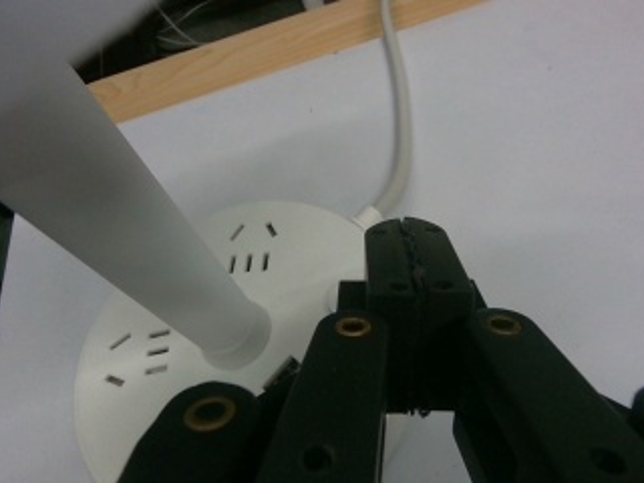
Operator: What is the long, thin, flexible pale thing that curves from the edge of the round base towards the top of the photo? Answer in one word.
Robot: Cable
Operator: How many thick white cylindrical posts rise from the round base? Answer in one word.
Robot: One
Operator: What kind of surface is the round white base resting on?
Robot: It is resting on a flat, plain white surface with a wooden strip along one edge.
Operator: How far is the white stem at <123, 212> from me, looking through this camera? Reply in plain English.
Robot: About 90 millimeters.
Operator: distance between the wooden strip at <266, 47> and the white stem at <123, 212>? Reply in plain English.
Robot: Best guess: 261 millimeters.
Operator: Given the spot at pixel <101, 101> and the spot at pixel <616, 147>, return the one closer to the camera. Reply in plain English.
Robot: The spot at pixel <616, 147> is in front.
Operator: Check if the wooden strip at <266, 47> is closer to camera than the spot at pixel <71, 417>.
Robot: No.
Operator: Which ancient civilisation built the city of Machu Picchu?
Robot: The Inca
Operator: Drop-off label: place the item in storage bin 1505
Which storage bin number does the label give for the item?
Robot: Bin 1505
